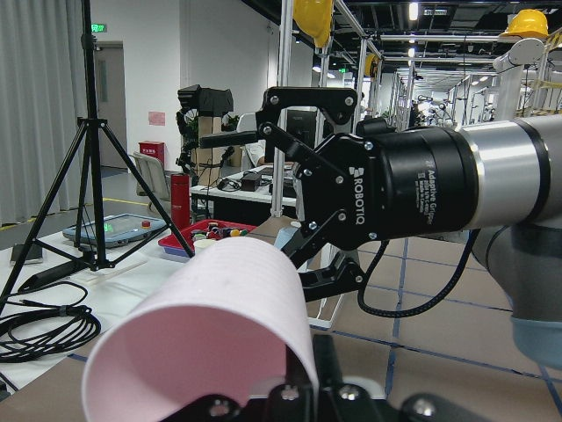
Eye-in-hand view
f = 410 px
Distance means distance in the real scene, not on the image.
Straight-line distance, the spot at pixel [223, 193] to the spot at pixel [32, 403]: 1.642 m.
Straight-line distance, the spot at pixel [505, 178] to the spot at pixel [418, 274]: 0.851 m.
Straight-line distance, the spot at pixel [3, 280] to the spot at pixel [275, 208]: 0.835 m.
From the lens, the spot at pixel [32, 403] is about 0.529 m away.
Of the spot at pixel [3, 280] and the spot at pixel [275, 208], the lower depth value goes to the spot at pixel [3, 280].
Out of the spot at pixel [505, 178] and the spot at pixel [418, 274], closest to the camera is the spot at pixel [505, 178].
